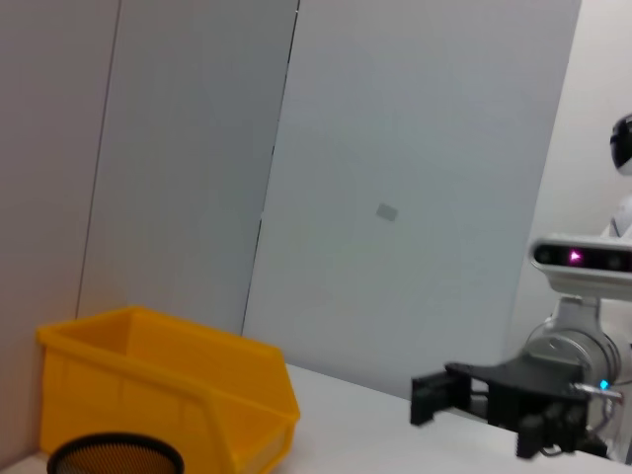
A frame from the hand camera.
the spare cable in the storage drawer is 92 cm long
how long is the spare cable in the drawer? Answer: the spare cable is 92 cm long.
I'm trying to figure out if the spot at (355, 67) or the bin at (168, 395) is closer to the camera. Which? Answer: The bin at (168, 395).
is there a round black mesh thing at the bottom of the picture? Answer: yes, there's a round black mesh thing at the bottom left.
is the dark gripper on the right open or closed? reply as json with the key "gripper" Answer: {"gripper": "open"}
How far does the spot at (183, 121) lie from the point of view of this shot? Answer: Approximately 705 millimeters.
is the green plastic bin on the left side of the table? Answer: it's on the left, but it's yellow
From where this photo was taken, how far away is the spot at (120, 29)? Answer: Approximately 571 millimeters.
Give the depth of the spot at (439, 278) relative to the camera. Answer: Approximately 918 millimeters.
